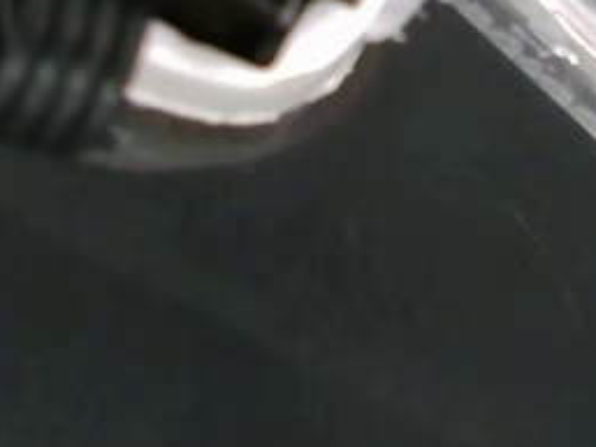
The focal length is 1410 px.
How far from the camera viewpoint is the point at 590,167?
0.283m

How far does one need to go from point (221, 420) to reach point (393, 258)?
0.146 ft

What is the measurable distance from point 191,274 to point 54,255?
0.024 metres

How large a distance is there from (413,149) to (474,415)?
0.053 m

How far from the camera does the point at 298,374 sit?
10.38 inches

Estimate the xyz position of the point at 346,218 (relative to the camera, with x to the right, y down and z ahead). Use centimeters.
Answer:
(0.9, -0.1, 26.8)

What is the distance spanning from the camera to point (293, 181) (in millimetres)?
266

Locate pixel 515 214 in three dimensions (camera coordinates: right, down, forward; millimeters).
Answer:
(43, -2, 278)

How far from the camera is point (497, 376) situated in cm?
27.4

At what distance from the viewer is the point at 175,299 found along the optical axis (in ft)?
0.849

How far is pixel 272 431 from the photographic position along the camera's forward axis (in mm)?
261

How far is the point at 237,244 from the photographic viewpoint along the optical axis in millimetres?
263

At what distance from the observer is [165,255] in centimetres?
25.9

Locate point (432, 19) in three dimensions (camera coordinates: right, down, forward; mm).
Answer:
(26, -40, 276)

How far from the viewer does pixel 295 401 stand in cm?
26.3

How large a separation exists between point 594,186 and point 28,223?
4.37 inches

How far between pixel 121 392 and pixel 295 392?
32 millimetres
